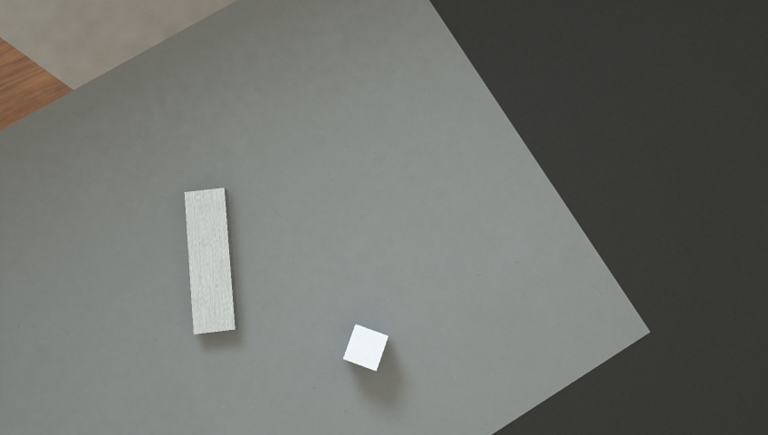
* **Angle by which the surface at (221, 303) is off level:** 0°
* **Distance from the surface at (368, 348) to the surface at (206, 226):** 15.6 cm
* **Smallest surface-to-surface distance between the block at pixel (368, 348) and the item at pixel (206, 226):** 8.5 cm
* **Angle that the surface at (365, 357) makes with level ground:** 0°
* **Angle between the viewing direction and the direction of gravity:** 9°
